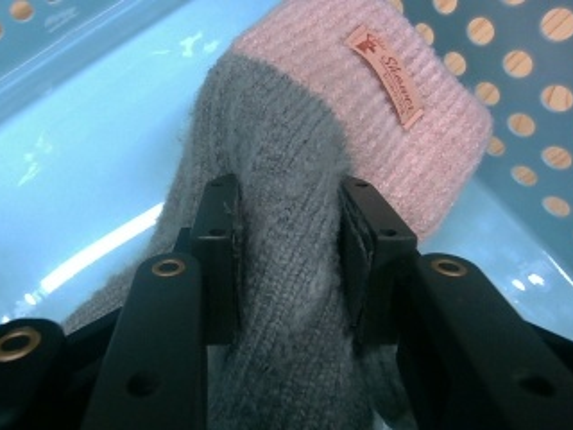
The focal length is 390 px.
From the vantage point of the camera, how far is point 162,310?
6.1cm

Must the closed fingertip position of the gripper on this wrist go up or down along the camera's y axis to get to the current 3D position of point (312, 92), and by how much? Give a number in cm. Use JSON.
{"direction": "up", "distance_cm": 3.1}

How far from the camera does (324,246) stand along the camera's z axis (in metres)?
0.094

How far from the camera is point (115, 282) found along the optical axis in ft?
0.465

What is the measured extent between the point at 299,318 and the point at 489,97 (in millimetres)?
103

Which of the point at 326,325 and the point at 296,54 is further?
the point at 296,54

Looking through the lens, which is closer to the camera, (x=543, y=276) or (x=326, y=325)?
(x=326, y=325)

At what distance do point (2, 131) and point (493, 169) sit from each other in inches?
8.12

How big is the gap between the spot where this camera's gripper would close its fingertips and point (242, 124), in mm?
23

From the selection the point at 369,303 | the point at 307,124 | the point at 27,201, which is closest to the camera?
the point at 369,303

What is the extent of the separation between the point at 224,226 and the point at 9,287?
11.9 centimetres

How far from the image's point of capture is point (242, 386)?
86mm

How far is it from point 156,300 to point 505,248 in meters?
0.147

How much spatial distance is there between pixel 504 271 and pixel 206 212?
0.129 m

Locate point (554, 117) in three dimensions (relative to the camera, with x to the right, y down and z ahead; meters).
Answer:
(0.081, -0.030, 0.123)

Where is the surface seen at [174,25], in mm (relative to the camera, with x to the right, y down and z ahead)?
(-54, -91, 182)

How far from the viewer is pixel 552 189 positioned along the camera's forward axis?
0.457ft

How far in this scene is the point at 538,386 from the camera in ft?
0.171

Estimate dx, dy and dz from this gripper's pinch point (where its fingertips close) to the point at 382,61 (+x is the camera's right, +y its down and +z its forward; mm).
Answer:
(33, -45, 19)

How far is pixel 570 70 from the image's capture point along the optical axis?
0.363 feet

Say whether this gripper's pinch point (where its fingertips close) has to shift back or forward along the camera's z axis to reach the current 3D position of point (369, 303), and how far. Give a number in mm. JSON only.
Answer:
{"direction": "back", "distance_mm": 25}

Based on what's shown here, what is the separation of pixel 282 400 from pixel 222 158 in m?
0.066

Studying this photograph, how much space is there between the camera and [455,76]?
14.3 centimetres

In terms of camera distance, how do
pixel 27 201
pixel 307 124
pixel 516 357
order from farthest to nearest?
pixel 27 201 → pixel 307 124 → pixel 516 357

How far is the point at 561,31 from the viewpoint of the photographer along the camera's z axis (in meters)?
0.107

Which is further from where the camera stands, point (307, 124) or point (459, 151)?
point (459, 151)

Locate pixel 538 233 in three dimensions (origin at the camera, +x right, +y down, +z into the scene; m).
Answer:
(0.098, 0.007, 0.157)
